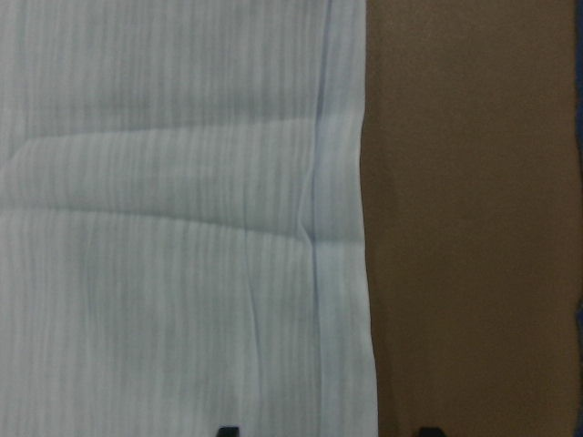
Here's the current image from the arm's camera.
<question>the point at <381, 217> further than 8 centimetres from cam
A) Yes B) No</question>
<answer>A</answer>
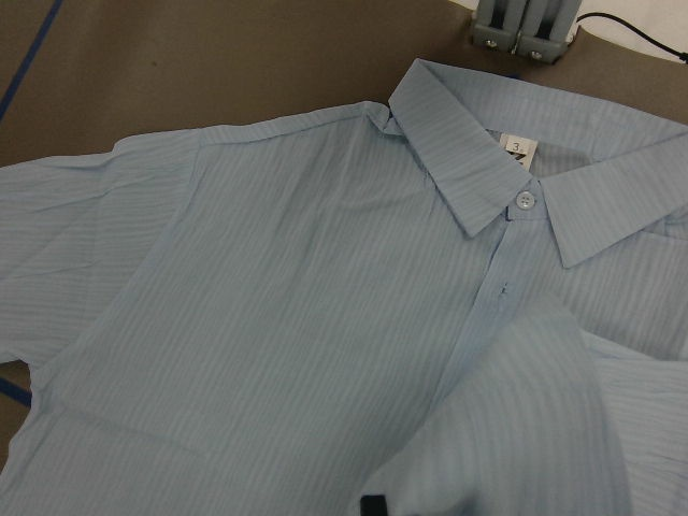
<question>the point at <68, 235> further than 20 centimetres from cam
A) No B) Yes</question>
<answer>B</answer>
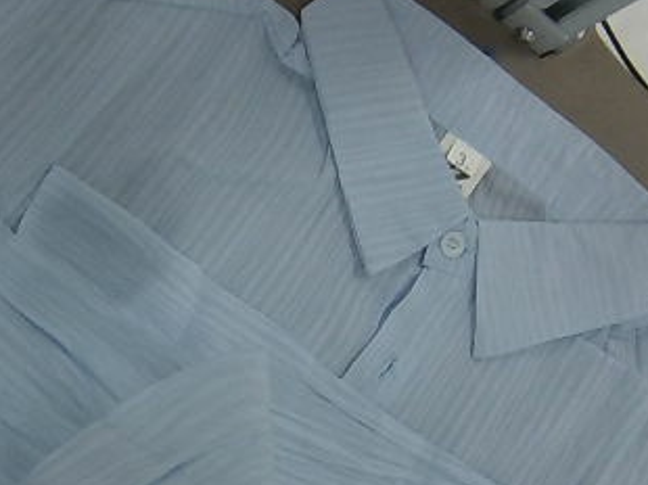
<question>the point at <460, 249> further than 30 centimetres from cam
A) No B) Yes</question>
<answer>B</answer>
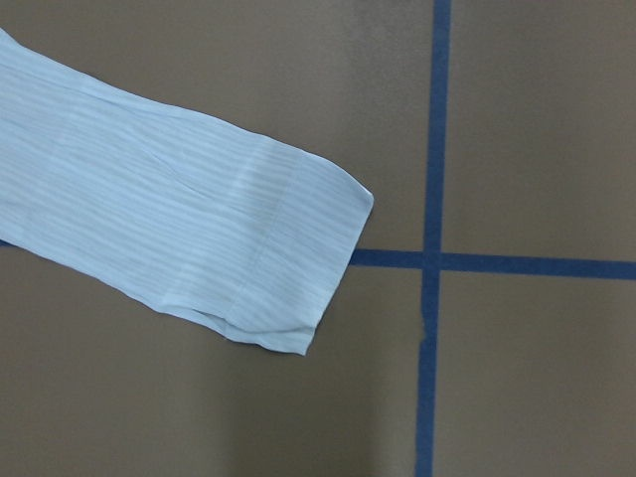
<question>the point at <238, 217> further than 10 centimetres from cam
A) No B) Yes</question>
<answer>B</answer>
